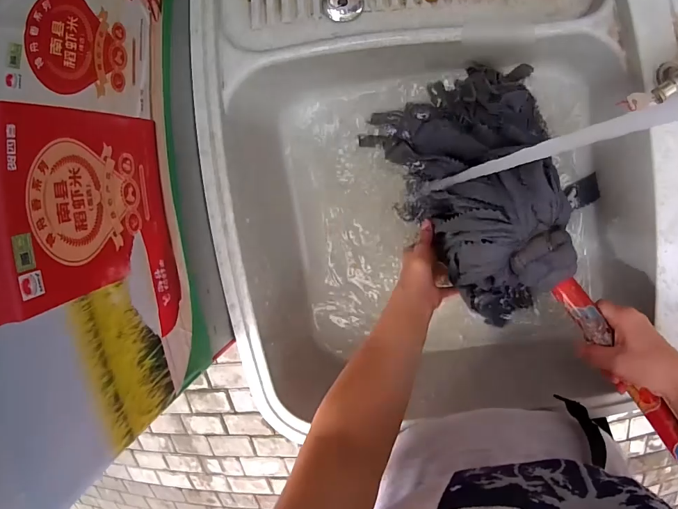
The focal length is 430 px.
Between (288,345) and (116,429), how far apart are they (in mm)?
283

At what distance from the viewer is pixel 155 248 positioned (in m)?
0.363

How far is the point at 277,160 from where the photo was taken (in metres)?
0.571

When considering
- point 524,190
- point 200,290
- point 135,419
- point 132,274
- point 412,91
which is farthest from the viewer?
point 412,91

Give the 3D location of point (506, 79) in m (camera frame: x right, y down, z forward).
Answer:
(0.220, -0.247, 0.528)

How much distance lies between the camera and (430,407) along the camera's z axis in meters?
0.486

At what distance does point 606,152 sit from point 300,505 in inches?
21.18

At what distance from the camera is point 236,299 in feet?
1.568

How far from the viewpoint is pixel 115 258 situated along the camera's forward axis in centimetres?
30.9

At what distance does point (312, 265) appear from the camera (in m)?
0.637

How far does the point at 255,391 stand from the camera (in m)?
0.499

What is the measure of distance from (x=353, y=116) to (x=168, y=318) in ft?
1.235

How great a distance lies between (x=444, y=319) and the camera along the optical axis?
62.8 cm

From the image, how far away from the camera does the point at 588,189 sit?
0.525 meters

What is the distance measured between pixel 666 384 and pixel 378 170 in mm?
456

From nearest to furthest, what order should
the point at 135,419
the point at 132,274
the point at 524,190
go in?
the point at 135,419, the point at 132,274, the point at 524,190

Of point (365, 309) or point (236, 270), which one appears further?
point (365, 309)

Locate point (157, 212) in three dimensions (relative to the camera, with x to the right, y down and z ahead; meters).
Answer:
(-0.171, -0.041, 0.374)

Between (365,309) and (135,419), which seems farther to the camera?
(365,309)

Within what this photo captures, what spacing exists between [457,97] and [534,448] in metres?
0.451

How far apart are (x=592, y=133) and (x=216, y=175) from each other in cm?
37.1

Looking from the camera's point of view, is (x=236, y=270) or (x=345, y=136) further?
(x=345, y=136)

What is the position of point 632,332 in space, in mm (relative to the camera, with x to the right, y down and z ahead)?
(262, 69, 317)
